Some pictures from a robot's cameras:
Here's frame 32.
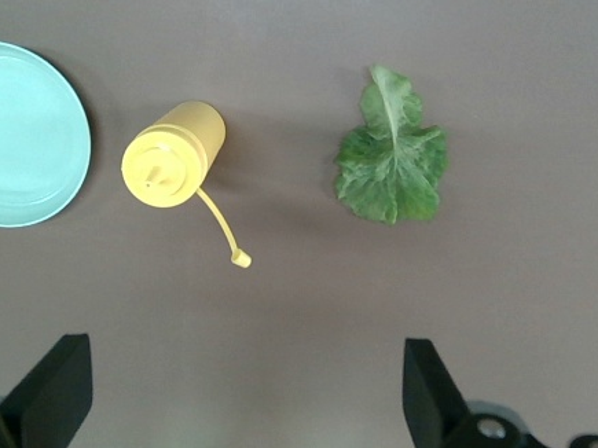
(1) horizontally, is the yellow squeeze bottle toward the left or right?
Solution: Left.
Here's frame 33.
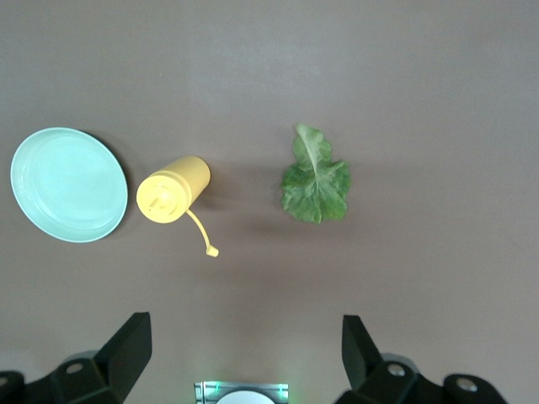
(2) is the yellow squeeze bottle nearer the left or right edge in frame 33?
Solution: Left.
